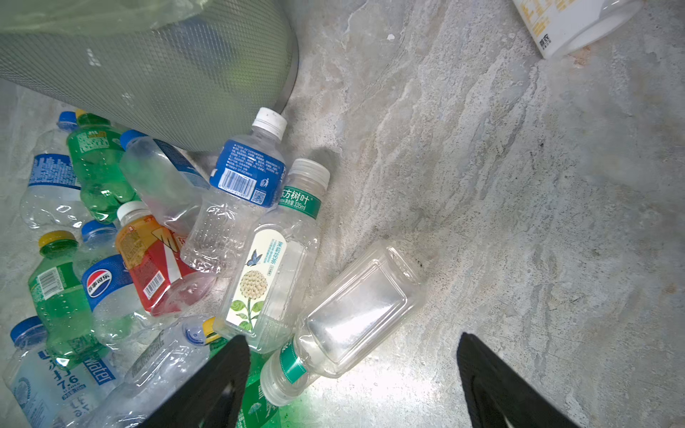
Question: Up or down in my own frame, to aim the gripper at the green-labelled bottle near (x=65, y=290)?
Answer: down

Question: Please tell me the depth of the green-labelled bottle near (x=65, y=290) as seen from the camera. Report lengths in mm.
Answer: 266 millimetres

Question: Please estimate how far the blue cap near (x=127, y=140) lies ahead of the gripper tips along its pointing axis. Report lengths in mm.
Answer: 242 millimetres

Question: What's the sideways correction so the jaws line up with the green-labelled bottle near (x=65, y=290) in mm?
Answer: 314 millimetres to the left

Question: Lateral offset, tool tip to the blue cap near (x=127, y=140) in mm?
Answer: 273 millimetres to the left

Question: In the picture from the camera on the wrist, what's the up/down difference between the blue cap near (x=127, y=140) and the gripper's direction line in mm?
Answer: 27 millimetres up

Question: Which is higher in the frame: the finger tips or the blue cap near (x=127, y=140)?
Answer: the blue cap near (x=127, y=140)

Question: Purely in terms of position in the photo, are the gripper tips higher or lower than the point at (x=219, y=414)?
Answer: higher

